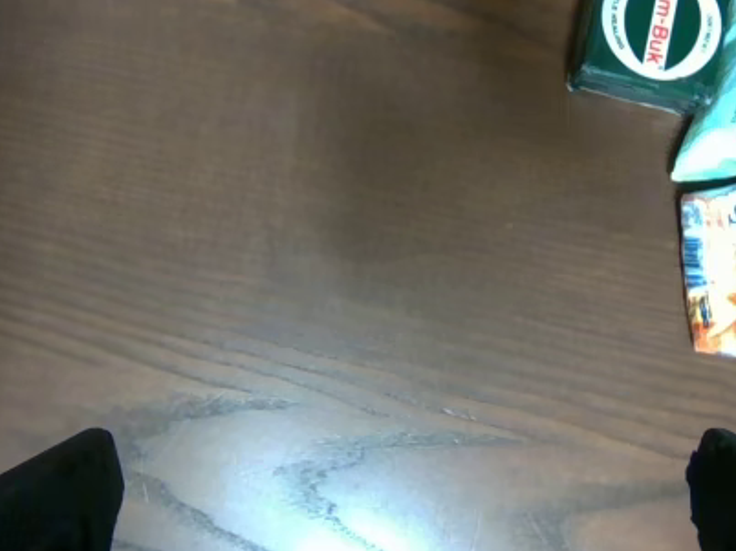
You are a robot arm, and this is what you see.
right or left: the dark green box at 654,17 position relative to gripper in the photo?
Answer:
right
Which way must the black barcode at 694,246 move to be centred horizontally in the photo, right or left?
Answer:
left
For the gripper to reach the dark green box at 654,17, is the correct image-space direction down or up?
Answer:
up
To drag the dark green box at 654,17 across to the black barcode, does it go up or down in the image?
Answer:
down
